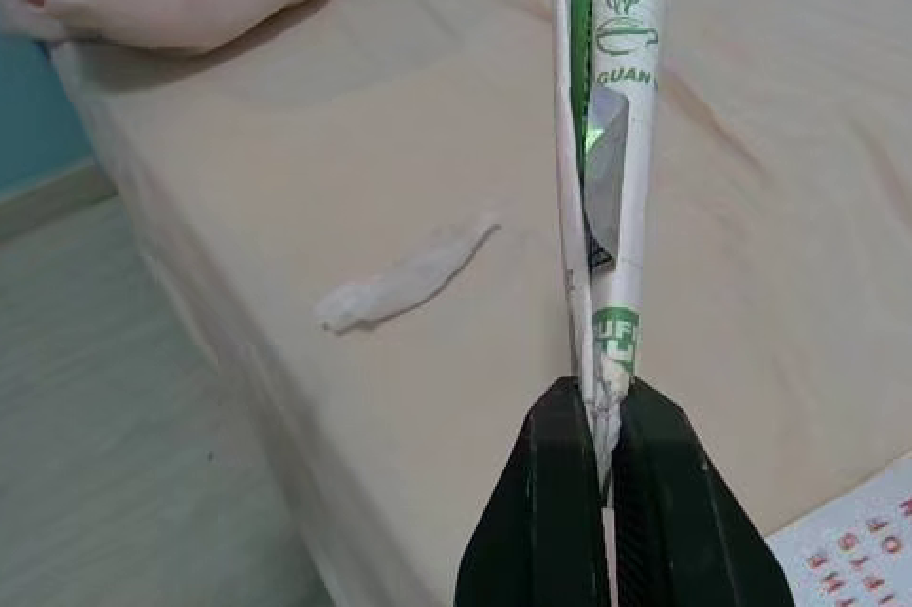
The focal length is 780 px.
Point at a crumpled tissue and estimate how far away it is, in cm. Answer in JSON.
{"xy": [406, 277], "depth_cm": 48.0}
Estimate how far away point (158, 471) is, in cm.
93.6
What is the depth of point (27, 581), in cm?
89.3
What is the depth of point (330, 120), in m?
0.58
